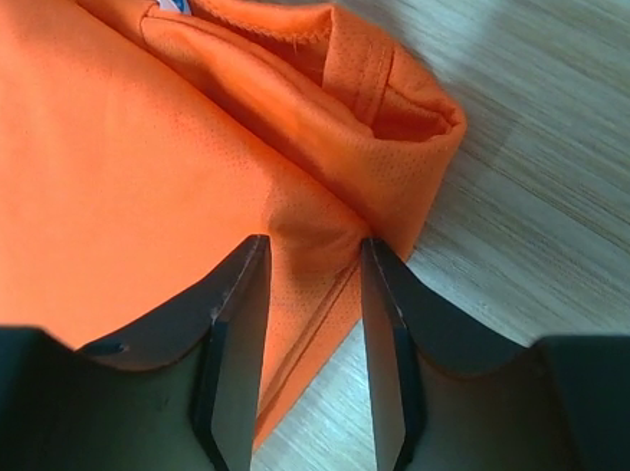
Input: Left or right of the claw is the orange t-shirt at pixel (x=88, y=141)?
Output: left
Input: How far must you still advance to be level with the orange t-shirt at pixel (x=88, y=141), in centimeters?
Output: 3.7 cm
